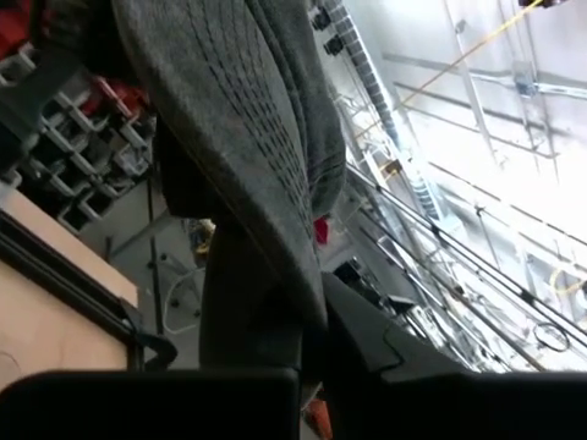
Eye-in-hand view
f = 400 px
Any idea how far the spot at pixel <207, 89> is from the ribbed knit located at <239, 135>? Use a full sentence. A string stretched from the spot at pixel <207, 89> to the ribbed knit located at <239, 135> would measure 11 mm.
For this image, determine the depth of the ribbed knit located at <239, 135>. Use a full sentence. Looking through the camera, the ribbed knit located at <239, 135> is about 81 mm away.
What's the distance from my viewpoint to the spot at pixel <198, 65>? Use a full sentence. The distance from the camera to the spot at pixel <198, 65> is 79 mm.
